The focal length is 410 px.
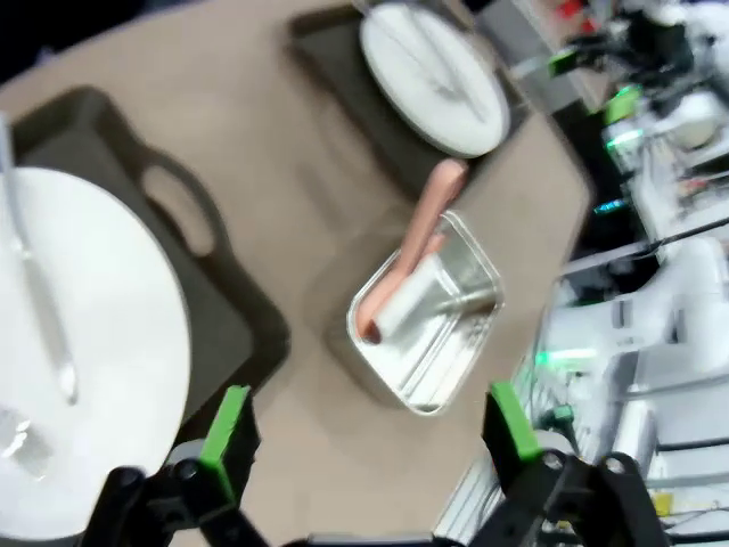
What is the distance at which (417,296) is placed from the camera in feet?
1.233

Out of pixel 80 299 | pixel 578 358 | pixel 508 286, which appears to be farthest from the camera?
pixel 578 358

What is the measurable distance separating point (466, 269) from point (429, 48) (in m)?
0.371

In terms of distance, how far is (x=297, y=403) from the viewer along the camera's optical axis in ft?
1.089

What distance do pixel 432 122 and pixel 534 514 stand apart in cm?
50.6

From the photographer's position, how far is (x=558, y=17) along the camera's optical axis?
148.9 centimetres

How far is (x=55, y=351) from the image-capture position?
224mm

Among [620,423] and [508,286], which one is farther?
[620,423]

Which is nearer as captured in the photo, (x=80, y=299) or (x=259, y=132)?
(x=80, y=299)

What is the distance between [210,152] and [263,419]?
23.4cm

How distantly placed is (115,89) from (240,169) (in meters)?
0.145

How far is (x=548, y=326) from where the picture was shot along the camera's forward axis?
79.8 centimetres

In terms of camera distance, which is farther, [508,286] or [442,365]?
[508,286]

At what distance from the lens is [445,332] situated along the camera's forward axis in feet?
1.435

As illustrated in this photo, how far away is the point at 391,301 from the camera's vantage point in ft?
1.145

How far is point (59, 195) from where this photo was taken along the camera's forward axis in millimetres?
239

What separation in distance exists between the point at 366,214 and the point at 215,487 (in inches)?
13.99

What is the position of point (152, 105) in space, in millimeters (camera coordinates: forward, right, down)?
(317, -191, -157)

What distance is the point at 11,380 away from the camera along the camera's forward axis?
199 mm

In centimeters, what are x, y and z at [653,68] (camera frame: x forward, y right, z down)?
(30.6, 29.3, -21.3)

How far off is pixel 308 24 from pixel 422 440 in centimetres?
50.0

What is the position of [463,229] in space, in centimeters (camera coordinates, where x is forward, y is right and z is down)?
(42.0, 10.3, -5.2)

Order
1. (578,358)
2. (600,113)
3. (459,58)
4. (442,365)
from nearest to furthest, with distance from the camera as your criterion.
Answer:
(442,365) < (459,58) < (578,358) < (600,113)
